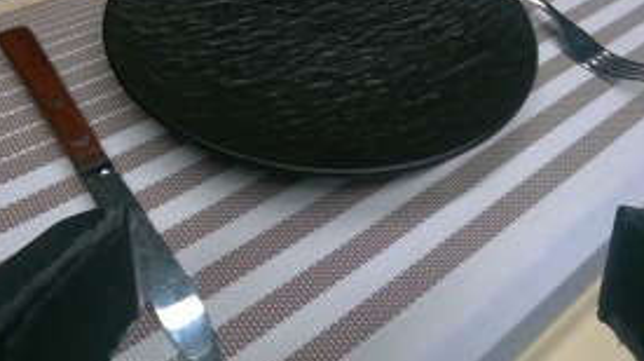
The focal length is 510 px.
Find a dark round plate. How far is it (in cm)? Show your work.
Pixel: (322, 43)
Endpoints: (106, 42), (535, 42)
Size in pixels = 535 - 106 = 429 px
Physical size ≈ 20.1 cm
Depth = focal length · physical size / size in pixels = 510 · 20.1 / 429 = 23.9 cm
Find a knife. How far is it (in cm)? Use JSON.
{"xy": [167, 287], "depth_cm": 18.0}
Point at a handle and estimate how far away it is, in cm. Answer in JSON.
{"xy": [29, 57], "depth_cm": 23.5}
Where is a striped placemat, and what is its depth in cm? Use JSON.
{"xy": [343, 266], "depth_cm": 19.3}
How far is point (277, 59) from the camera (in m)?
0.247
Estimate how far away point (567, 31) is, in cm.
28.9
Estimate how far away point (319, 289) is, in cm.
18.7
